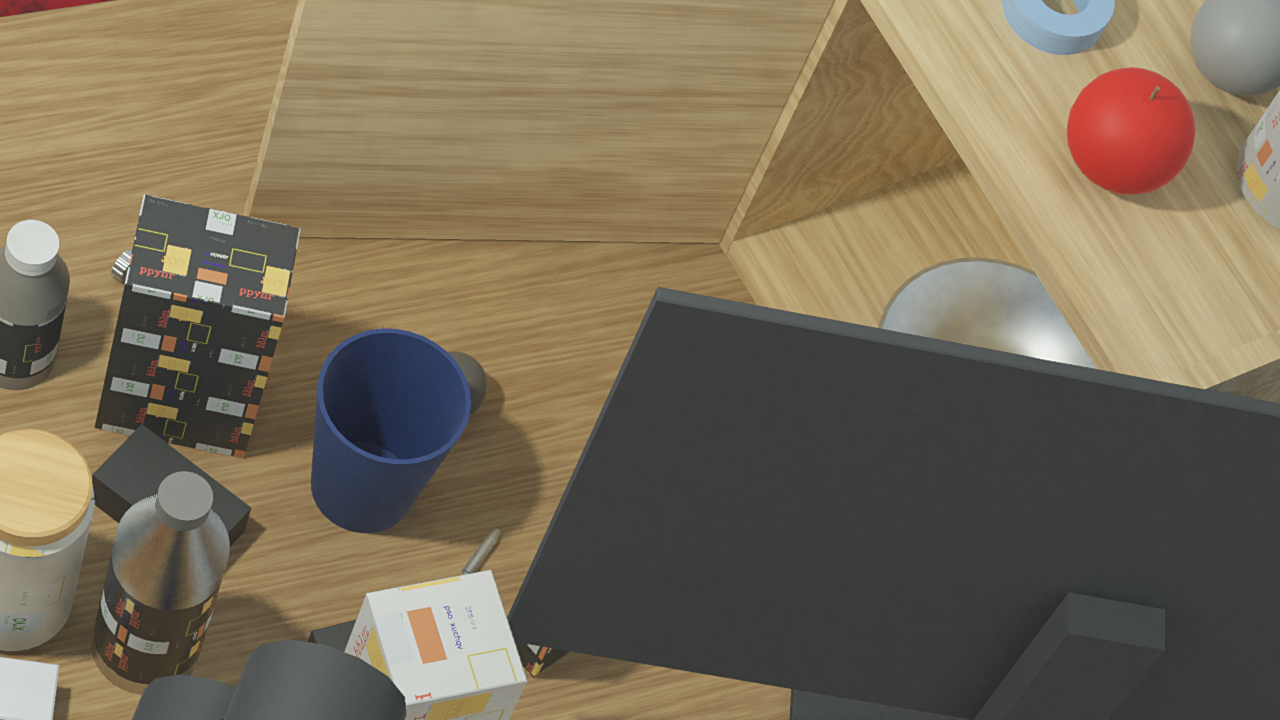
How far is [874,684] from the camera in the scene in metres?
2.06

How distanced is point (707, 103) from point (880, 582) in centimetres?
38.0

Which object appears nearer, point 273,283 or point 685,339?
point 685,339

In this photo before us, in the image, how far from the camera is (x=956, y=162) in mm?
2410

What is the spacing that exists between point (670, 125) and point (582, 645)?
1.163 ft

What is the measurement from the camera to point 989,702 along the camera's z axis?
2062 millimetres

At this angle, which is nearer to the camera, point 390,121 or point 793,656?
point 793,656

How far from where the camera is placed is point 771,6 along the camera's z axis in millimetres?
2116

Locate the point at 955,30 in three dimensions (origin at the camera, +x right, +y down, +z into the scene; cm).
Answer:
(18.3, -19.1, 208.1)

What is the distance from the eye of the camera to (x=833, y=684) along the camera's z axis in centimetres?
206.6

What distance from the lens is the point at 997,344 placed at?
92.02 inches

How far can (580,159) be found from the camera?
2237 millimetres

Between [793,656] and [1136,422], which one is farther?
[793,656]

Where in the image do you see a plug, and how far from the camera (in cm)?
(481, 552), 218.8 cm

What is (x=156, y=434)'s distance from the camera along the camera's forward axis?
7.138 ft

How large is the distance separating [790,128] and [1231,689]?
0.45 meters

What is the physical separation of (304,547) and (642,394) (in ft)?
1.41

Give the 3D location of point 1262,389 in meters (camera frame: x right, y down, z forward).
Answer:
(0.356, 0.017, 2.053)
